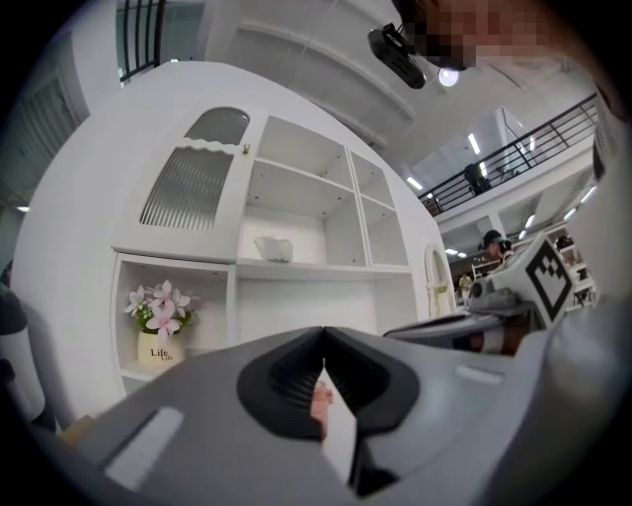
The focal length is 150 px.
Give the depth of the point at [217, 232] relative to the camera. Round it.
Answer: 1 ft
Estimate the distance between the camera and the point at [394, 283]. Round it.
Answer: 2 ft
What's the depth of the point at [369, 204] in this frame? Round it.
Answer: 2 ft
Please report the distance between the lens and the point at [423, 242]. Round it.
Answer: 5 ft
